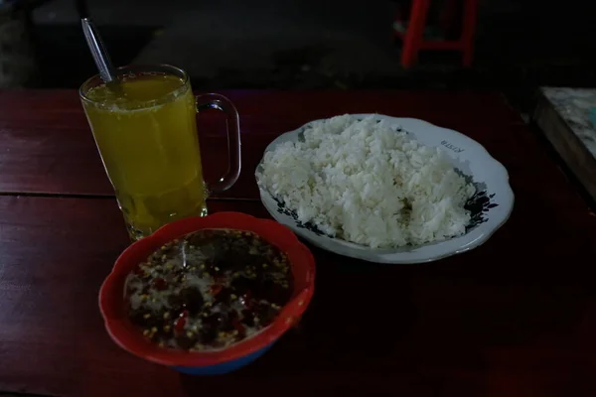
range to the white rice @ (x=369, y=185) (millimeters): 659
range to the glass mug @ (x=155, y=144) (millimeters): 640
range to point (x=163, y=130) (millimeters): 637
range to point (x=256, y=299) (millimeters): 556
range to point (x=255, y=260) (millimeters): 585
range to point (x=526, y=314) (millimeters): 610
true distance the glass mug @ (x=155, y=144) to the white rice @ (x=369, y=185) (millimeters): 181
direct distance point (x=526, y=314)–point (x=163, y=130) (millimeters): 324
